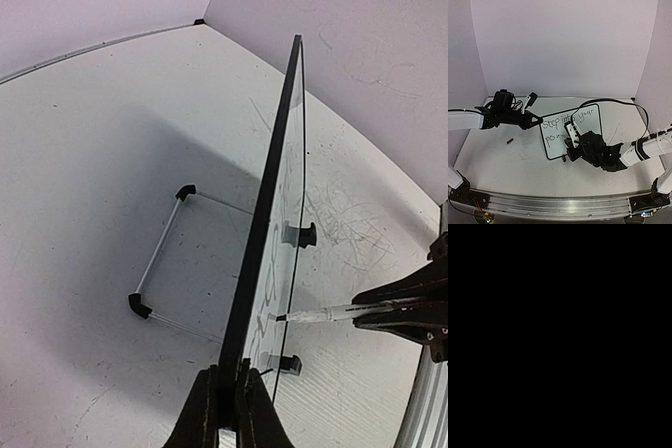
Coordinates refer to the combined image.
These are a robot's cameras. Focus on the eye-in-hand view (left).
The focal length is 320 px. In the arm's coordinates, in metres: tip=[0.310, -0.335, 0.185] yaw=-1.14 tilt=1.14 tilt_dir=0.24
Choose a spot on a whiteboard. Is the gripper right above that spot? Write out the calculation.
Whiteboard: pixel (269, 186)
Spot straight below the gripper: (152, 407)
Error right in the picture ≈ 0.008 m
Error up in the picture ≈ 0.067 m
Picture right, in the arm's axes = (cos(yaw), sin(yaw)) = (cos(-1.14), sin(-1.14)) = (0.418, -0.909)
Picture up, in the arm's axes = (-sin(yaw), cos(yaw)) = (0.909, 0.418)
Move = error right * picture right + error up * picture up = 0.008 * (0.418, -0.909) + 0.067 * (0.909, 0.418) = (0.064, 0.021) m
Target = tip + move = (0.310, -0.335) + (0.064, 0.021) = (0.374, -0.314) m
Distance to move = sqrt(0.064^2 + 0.021^2) = 0.067 m
Lined up (within 0.02 m)? 0.067 >= 0.02, so no
